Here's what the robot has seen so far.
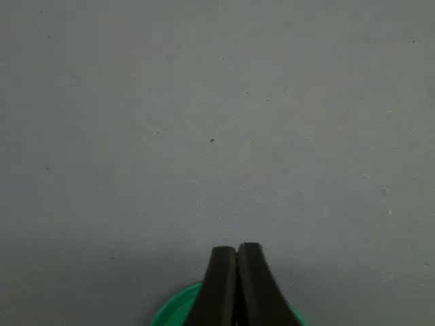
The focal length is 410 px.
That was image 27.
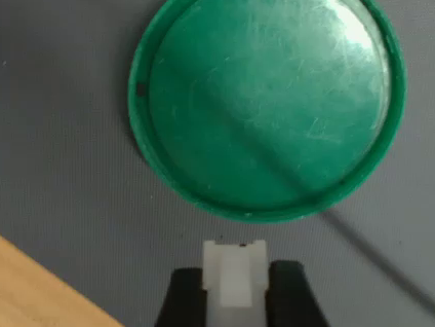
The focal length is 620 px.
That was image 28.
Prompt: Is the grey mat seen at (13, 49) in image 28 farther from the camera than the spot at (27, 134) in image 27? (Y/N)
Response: N.

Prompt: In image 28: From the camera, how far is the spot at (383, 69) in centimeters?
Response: 19.5

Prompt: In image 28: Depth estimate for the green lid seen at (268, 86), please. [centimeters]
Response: 19.5

